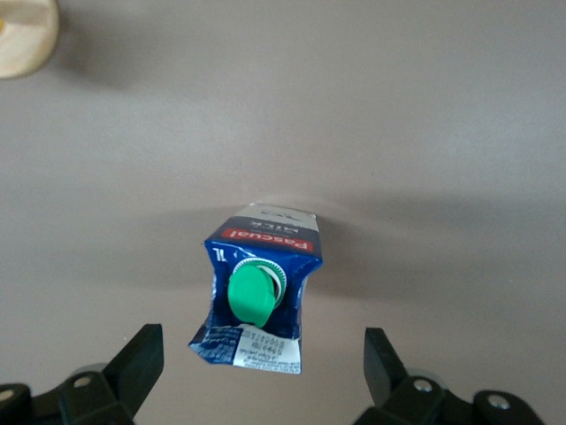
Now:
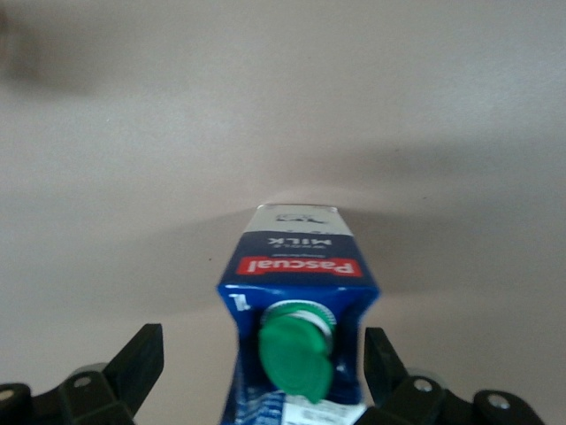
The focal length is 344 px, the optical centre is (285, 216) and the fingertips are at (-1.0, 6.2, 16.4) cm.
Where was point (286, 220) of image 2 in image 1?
[268, 214]
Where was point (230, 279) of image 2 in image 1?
[215, 238]
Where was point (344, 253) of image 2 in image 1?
[306, 238]
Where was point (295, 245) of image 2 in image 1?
[270, 228]
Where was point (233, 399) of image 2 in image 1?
[203, 326]
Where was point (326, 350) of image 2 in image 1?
[276, 296]
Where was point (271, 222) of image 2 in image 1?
[256, 213]
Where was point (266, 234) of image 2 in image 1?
[250, 219]
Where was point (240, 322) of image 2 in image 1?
[217, 269]
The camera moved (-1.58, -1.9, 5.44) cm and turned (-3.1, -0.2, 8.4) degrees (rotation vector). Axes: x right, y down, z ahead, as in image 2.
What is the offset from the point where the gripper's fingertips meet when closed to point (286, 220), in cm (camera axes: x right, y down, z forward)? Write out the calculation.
Match in image 1: (268, 214)
Lens distortion: small
With the camera's turn undone = (268, 214) rotated by (3.1, 0.2, -8.4) degrees = (268, 198)
Shift in y = 198 - 220 = -22 px
Pixels from centre = 198 - 216 = -18 px
Depth = (focal length * move down - pixels from centre * move ahead) / shift = (344 * (-1.9) - (-18) * 5.44) / (-22) = (-653.6 - (-97.92)) / (-22) = -555.68 / (-22) = 25.3 cm
Right of the camera = (x - centre x) * depth / focal length = (286 - 285) * 25.3 / 344 = 0.1 cm
Down from the camera = (y - centre y) * depth / focal length = (220 - 216) * 25.3 / 344 = 0.3 cm
From the fingertips = (right, down, depth) - fingertips = (0.1, 0.3, 25.3) - (-1.0, 6.2, 16.4) = (1.1, -5.9, 8.9) cm
Between the fingers? no
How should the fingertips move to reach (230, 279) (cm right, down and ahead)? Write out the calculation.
Match in image 1: (215, 238)
Lens distortion: small
With the camera's turn undone = (215, 238) rotated by (3.1, 0.2, -8.4) degrees = (219, 229)
Shift in y = 229 - 279 = -50 px
Pixels from centre = 229 - 216 = 13 px
Depth = (focal length * move down - pixels from centre * move ahead) / shift = (344 * (-1.9) - 13 * 5.44) / (-50) = (-653.6 - 70.72) / (-50) = -724.32 / (-50) = 14.5 cm
Right of the camera = (x - centre x) * depth / focal length = (230 - 285) * 14.5 / 344 = -2.3 cm
Down from the camera = (y - centre y) * depth / focal length = (279 - 216) * 14.5 / 344 = 2.7 cm
From the fingertips = (right, down, depth) - fingertips = (-2.3, 2.7, 14.5) - (-1.0, 6.2, 16.4) = (-1.3, -3.5, -1.9) cm
Between the fingers? no
